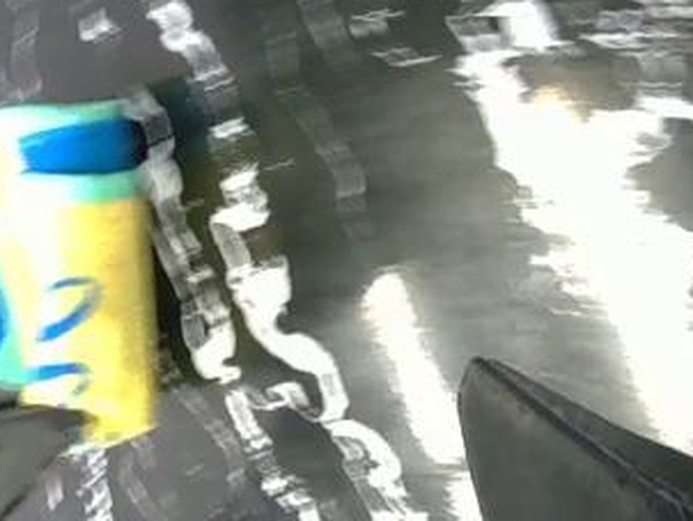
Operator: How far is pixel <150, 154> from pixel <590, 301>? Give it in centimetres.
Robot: 17.1 centimetres.
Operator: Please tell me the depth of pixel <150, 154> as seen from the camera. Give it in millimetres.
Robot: 341 millimetres.
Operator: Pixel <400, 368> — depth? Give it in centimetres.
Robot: 31.2 centimetres.
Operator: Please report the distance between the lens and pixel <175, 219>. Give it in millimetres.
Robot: 347 millimetres.
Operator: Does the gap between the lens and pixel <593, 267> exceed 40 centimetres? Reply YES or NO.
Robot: NO.
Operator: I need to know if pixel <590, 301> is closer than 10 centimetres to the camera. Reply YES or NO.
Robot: NO.
